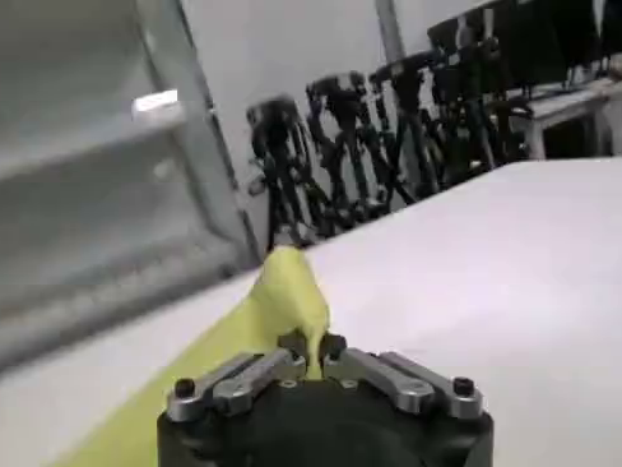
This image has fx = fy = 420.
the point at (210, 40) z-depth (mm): 1549
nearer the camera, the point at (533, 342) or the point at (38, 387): point at (533, 342)
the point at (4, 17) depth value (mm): 950
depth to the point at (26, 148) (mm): 847
